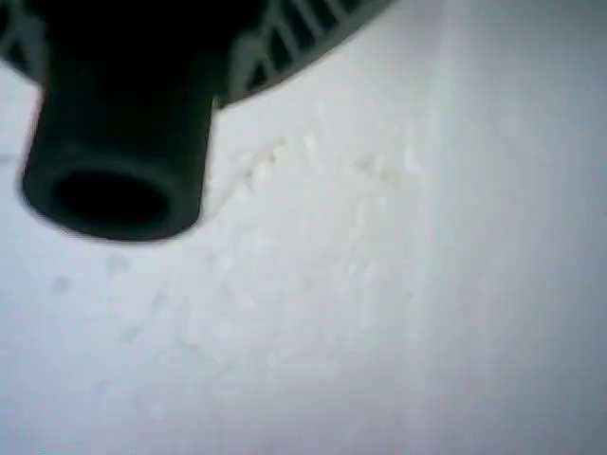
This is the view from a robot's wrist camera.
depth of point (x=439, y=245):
244 mm
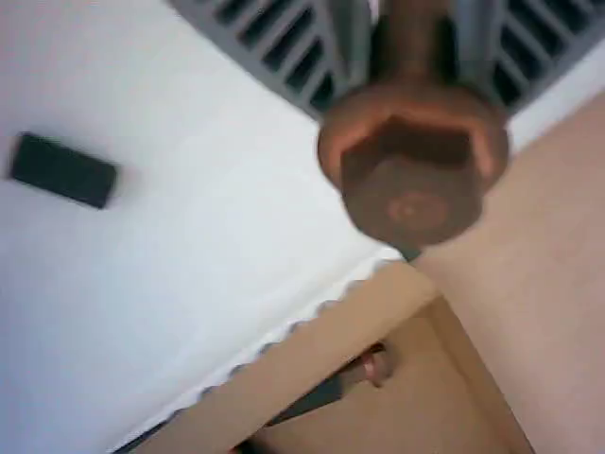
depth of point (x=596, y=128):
317 mm
